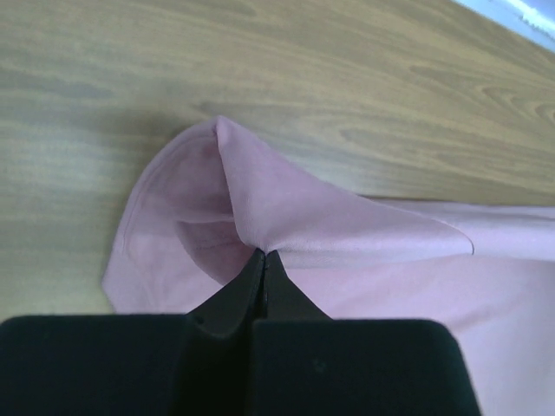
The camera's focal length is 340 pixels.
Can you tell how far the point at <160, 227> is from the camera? 238 mm
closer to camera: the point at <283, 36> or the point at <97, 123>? the point at <97, 123>
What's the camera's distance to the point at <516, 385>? 463 mm
